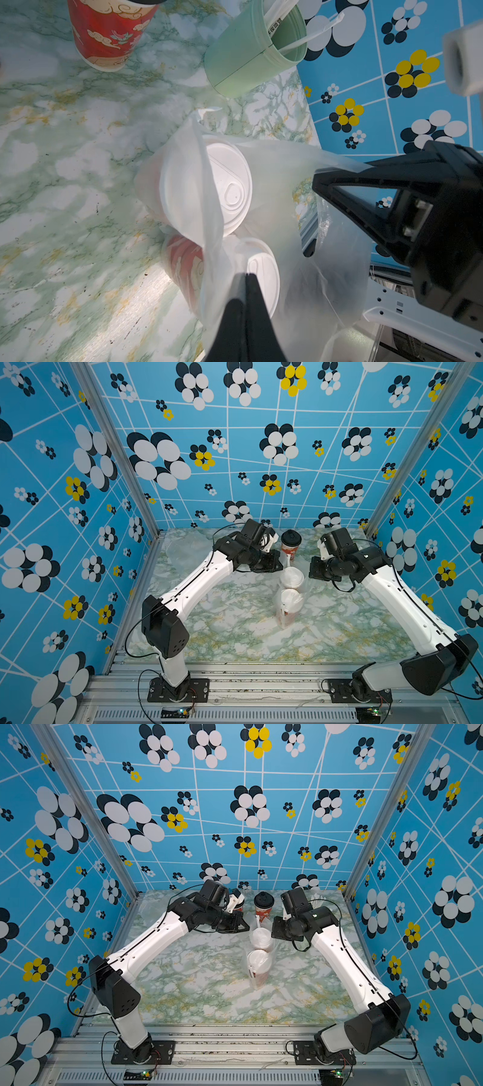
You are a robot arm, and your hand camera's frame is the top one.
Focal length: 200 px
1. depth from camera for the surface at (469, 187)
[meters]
0.118m, roughly.
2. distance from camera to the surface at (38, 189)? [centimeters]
About 23.2cm from the camera.
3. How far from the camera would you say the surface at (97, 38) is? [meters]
The depth is 0.202m.
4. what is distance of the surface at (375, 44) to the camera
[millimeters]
It's about 466mm away.
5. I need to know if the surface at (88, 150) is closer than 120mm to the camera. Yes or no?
no
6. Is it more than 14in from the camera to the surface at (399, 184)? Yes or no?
no
